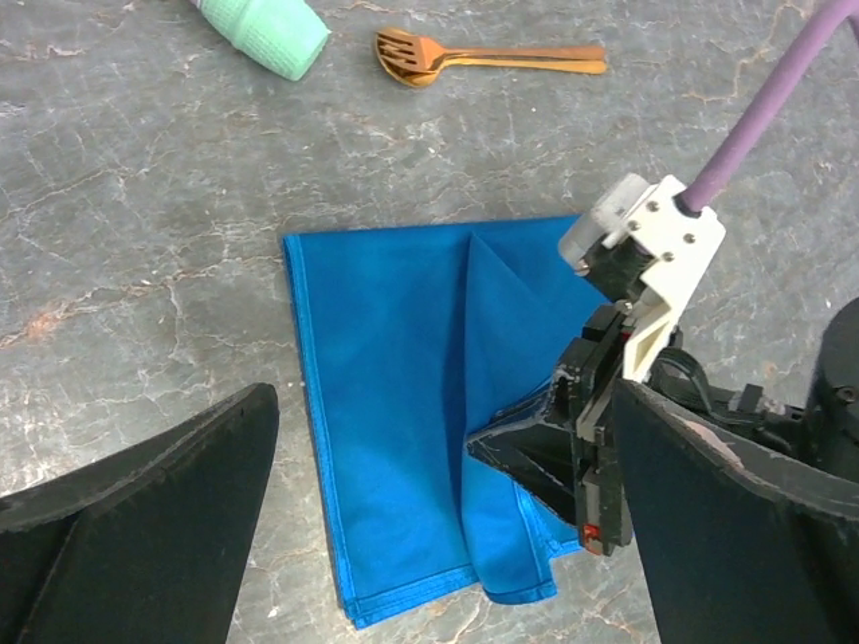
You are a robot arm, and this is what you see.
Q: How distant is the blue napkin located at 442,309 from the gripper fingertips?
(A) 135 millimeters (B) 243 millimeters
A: (B) 243 millimeters
